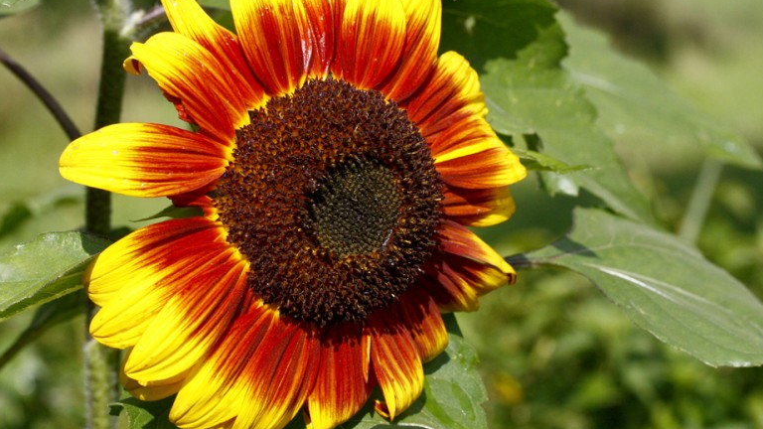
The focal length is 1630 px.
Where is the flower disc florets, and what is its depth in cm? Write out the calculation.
Position in the image: (330, 202)
Edge pixels: (326, 80), (336, 321)
Size in the image = sqrt((336 - 326)**2 + (321 - 80)**2) = 241 px
True size ~ 6.2 cm
Depth = focal length * true size / size in the image = 1630 * 6.2 / 241 = 41.9 cm
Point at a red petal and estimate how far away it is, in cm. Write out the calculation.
Position in the image: (145, 159)
Edge pixels: (60, 159), (227, 161)
Size in the image = sqrt((227 - 60)**2 + (161 - 159)**2) = 167 px
True size ~ 4.2 cm
Depth = focal length * true size / size in the image = 1630 * 4.2 / 167 = 41.0 cm
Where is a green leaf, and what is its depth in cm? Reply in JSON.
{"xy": [534, 84], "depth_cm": 49.7}
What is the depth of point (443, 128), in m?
0.44
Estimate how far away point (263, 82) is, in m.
0.43
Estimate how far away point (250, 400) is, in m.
0.41
